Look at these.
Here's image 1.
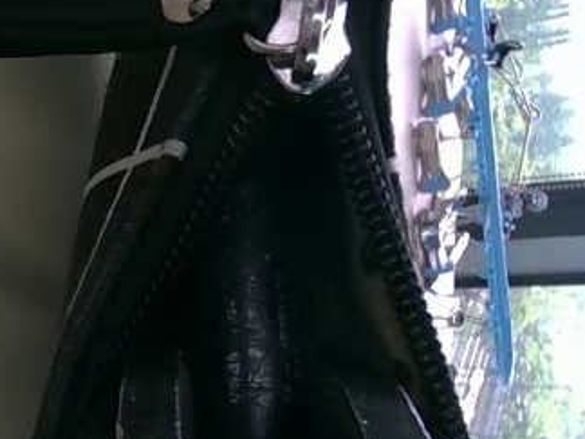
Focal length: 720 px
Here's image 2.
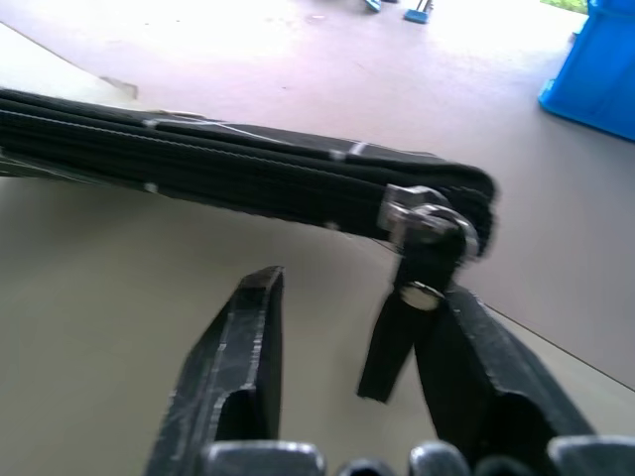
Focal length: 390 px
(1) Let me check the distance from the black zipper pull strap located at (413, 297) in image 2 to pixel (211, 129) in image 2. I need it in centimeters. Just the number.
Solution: 6.2
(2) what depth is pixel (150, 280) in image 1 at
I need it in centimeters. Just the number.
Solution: 7.8
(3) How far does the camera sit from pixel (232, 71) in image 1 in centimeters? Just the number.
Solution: 8.0
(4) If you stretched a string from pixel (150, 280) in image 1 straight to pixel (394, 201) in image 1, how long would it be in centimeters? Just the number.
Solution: 2.8
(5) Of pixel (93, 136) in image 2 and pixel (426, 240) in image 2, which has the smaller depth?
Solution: pixel (426, 240) in image 2
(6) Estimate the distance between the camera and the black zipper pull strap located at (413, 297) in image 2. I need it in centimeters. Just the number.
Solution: 7.9
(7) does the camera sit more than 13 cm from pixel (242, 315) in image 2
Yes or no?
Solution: no
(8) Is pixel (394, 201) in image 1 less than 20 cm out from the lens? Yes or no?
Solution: yes
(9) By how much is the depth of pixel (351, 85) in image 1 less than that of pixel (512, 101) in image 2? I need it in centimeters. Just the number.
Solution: 19.7
